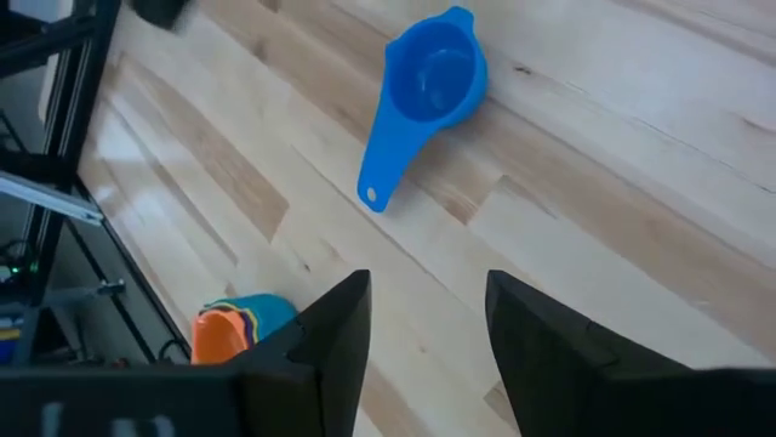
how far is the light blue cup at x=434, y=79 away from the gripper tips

203 millimetres

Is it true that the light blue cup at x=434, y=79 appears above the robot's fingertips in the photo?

yes

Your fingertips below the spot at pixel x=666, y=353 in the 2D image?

no

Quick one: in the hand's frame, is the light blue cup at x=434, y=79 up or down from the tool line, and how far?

up: 54 millimetres

